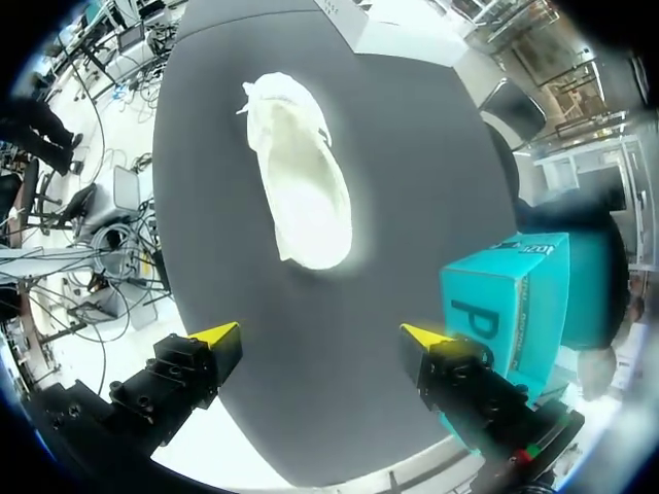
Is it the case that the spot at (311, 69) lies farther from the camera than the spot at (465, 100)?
no
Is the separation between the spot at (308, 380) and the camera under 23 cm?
no
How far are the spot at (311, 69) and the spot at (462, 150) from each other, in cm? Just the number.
33.1
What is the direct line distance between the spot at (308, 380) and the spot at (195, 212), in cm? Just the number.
30.6
